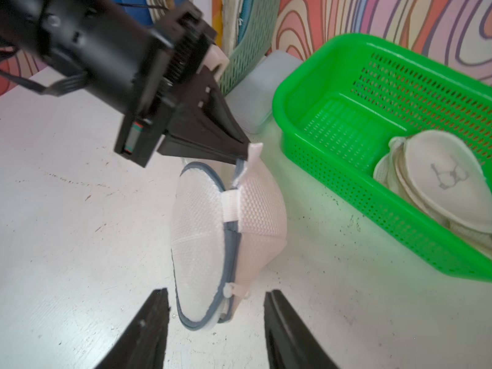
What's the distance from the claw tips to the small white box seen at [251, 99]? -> ~36.1 cm
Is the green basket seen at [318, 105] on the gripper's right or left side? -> right
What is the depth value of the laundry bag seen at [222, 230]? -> ~16.4 cm
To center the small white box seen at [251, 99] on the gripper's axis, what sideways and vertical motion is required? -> right by 5.4 cm and up by 4.8 cm
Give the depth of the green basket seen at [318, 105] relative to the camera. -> ~42.2 cm
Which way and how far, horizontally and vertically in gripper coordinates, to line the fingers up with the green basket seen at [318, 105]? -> right by 19.6 cm and up by 3.4 cm
